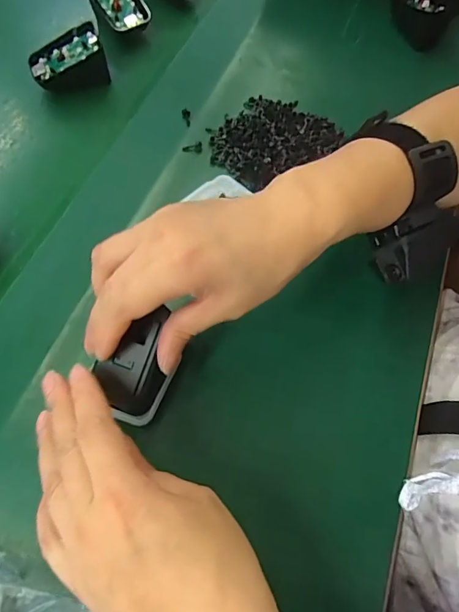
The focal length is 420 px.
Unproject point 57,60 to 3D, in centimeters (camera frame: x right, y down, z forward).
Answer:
(-15.4, -22.0, 37.9)

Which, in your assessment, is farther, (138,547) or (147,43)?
(147,43)

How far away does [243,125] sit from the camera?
37.0cm

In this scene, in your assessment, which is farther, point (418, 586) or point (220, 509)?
point (418, 586)

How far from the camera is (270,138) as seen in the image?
0.365m

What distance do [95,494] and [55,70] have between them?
1.192 feet

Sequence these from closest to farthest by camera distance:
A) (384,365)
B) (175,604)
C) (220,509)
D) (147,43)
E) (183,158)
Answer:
(175,604) → (220,509) → (384,365) → (183,158) → (147,43)

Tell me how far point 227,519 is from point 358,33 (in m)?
0.479

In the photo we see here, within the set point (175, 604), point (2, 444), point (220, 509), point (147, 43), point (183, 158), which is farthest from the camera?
point (147, 43)

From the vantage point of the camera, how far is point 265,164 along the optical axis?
0.355 m

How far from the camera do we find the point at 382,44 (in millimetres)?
447

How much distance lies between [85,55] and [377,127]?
0.267m

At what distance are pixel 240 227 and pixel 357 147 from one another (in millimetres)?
104

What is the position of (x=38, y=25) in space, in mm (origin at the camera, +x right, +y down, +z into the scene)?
(-286, -420, 630)

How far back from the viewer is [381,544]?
26.5 cm

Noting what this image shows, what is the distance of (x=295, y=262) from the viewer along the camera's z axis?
22.3cm

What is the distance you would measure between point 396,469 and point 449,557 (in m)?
0.057

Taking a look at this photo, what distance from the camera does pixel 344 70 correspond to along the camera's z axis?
441 millimetres

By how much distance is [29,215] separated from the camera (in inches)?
13.07

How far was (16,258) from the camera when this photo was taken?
318 mm

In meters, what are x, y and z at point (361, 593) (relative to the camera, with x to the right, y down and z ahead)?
(0.077, 0.168, 0.246)

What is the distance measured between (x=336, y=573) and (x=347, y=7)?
52.9 cm
